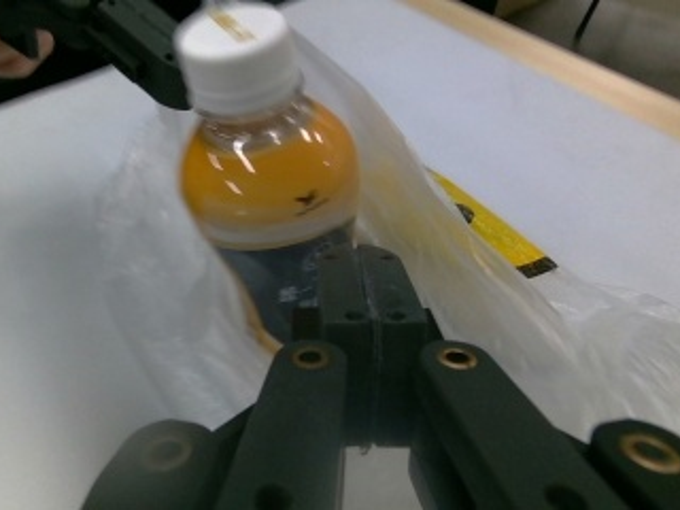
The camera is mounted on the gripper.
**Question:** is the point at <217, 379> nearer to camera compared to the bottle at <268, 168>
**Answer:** Nope.

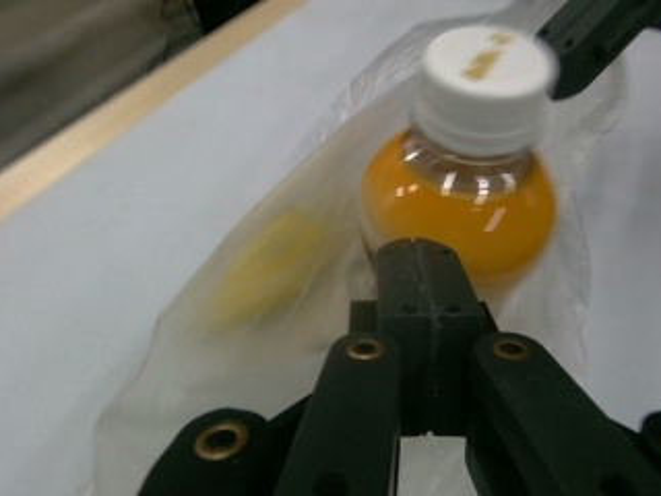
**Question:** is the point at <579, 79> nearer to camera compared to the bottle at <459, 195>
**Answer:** Nope.

